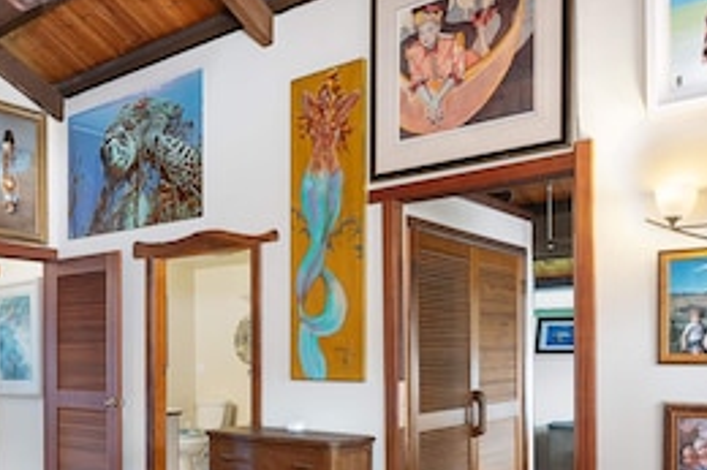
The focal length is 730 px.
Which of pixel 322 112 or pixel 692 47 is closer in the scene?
pixel 692 47

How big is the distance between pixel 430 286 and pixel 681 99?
1.83 metres

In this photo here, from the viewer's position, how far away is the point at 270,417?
4.52m

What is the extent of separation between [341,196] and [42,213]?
9.37 feet

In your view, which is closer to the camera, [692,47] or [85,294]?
[692,47]

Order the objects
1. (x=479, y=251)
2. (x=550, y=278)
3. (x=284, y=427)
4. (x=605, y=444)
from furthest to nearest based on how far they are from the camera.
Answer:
(x=550, y=278)
(x=479, y=251)
(x=284, y=427)
(x=605, y=444)

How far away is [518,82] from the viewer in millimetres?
3902

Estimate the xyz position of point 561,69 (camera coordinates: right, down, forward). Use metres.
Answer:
(0.90, -0.72, 3.78)

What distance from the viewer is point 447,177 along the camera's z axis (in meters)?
4.08

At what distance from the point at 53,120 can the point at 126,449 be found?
9.25 feet

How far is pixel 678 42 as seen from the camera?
3437mm

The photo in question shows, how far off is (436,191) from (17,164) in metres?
3.59

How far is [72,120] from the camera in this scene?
587 cm

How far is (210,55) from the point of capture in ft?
16.9

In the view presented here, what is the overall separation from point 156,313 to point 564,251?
4.19 m

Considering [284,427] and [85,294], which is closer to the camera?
[284,427]

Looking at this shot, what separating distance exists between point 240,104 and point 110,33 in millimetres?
1311

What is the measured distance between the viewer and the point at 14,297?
6.37 meters

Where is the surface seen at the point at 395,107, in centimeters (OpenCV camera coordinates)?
(18, -67, 429)

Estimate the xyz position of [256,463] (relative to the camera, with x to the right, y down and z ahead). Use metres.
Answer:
(-0.55, 1.30, 3.98)

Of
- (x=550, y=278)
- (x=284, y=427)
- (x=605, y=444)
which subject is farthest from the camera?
(x=550, y=278)

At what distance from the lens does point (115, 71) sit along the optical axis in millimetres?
5613

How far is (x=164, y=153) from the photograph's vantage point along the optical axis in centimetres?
524
